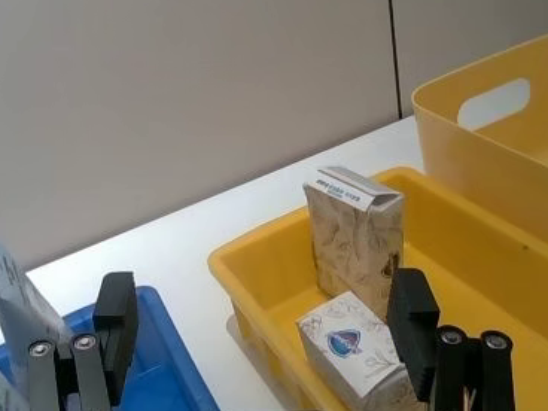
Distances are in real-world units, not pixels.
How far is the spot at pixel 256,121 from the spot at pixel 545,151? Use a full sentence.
The estimated distance from the spot at pixel 545,151 to the spot at pixel 256,121 is 28.3 centimetres.
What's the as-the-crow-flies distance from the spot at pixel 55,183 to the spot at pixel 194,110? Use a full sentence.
The spot at pixel 55,183 and the spot at pixel 194,110 are 15.0 centimetres apart.
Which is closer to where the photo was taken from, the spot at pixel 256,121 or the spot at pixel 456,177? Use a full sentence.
Depth-wise, of the spot at pixel 256,121 and the spot at pixel 456,177, the nearer is the spot at pixel 456,177.
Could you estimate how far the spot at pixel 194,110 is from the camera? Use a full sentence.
Relative to the camera, the spot at pixel 194,110 sits at a depth of 57.8 centimetres.
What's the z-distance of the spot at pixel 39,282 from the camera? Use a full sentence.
The range from the camera to the spot at pixel 39,282 is 52.5 centimetres.
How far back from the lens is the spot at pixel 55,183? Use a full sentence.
The distance between the lens and the spot at pixel 55,183 is 53.1 centimetres.
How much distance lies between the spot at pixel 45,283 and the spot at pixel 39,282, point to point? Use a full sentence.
The spot at pixel 45,283 and the spot at pixel 39,282 sit about 0.7 centimetres from each other.
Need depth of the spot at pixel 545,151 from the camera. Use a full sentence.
From where the picture was taken, the spot at pixel 545,151 is about 56.8 centimetres away.
